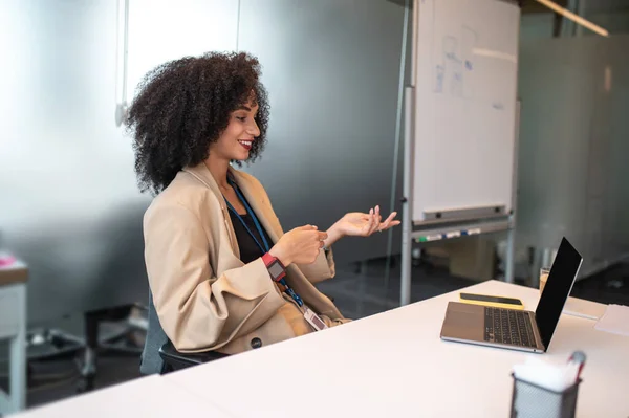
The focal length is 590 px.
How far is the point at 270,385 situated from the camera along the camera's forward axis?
1.19 m

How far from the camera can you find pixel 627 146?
4.81m

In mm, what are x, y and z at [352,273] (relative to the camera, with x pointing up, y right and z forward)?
(-373, 220, 3400)

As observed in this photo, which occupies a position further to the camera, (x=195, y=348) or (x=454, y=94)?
(x=454, y=94)

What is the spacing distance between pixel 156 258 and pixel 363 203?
194 centimetres

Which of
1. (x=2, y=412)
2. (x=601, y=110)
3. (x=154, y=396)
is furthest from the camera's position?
(x=601, y=110)

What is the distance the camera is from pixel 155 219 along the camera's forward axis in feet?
5.34

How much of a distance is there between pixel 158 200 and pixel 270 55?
1.35 m

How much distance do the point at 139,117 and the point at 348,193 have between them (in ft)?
5.35

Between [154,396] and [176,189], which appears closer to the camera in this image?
[154,396]

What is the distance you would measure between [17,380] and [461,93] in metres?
2.73

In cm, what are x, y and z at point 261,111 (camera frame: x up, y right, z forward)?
(37, -20, 228)

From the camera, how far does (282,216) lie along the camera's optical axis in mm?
2934

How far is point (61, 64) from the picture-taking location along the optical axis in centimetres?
210

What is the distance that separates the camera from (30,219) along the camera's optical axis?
2072 millimetres

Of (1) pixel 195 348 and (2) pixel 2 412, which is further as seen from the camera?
(2) pixel 2 412

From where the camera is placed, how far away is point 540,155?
4941 mm

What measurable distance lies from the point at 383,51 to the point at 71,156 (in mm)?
1933

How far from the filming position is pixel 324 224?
315 centimetres

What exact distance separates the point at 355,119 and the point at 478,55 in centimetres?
95

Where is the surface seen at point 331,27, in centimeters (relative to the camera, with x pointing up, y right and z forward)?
(95, 9, 309)

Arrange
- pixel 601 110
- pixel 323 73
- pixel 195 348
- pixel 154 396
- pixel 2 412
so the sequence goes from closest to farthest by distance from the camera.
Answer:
pixel 154 396
pixel 195 348
pixel 2 412
pixel 323 73
pixel 601 110

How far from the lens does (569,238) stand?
4969 millimetres
